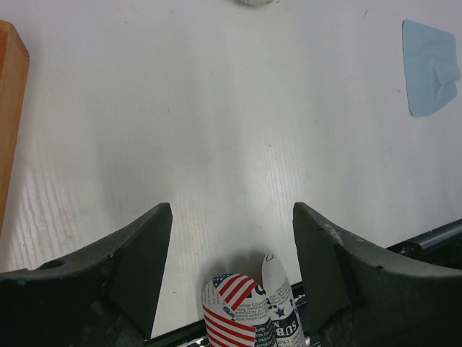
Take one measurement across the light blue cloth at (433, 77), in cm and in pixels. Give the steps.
True size ~ 12.7 cm
Endpoints: (427, 26), (437, 110)
Apparent size = sqrt((437 - 427)**2 + (110 - 26)**2) = 85 px
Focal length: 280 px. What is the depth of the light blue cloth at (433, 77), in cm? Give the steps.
Distance from the camera = focal length * true size / apparent size = 280 * 12.7 / 85 = 41.8 cm
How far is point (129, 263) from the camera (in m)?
0.088
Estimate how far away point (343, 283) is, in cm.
8.1
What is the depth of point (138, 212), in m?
0.235
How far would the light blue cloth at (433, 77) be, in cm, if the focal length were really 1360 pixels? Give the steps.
Distance from the camera = focal length * true size / apparent size = 1360 * 12.7 / 85 = 203.2 cm
